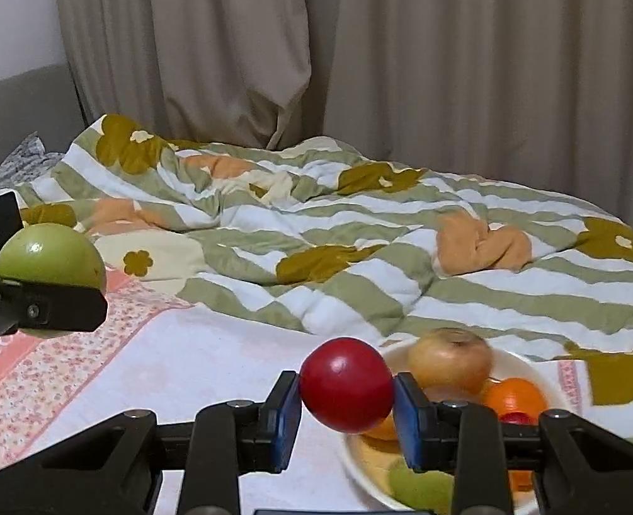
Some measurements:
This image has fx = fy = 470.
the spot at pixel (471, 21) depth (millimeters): 1206
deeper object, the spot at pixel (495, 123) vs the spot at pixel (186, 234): spot at pixel (495, 123)
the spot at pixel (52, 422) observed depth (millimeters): 387
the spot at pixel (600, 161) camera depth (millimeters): 1274
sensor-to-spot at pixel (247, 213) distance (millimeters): 1099
